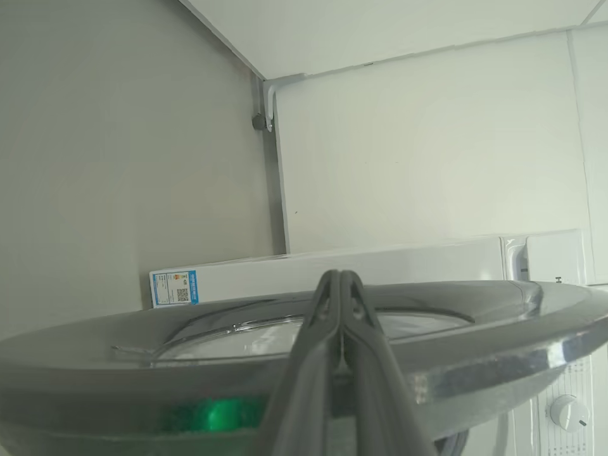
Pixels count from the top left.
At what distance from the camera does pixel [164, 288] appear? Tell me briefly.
592 millimetres or so.
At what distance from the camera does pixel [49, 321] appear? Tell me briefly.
468 millimetres or so.
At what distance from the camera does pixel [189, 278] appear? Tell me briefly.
575 millimetres or so.
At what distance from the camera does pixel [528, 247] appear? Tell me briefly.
414 millimetres or so.
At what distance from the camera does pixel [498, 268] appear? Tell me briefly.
424 millimetres or so.
